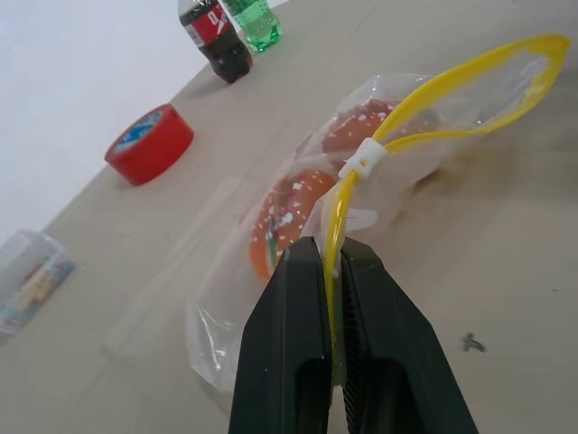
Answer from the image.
deeper of point (194, 241) and point (219, 176): point (219, 176)
est. distance point (219, 176) to point (414, 317): 30.8 centimeters
point (135, 291) observed depth: 29.7 centimeters
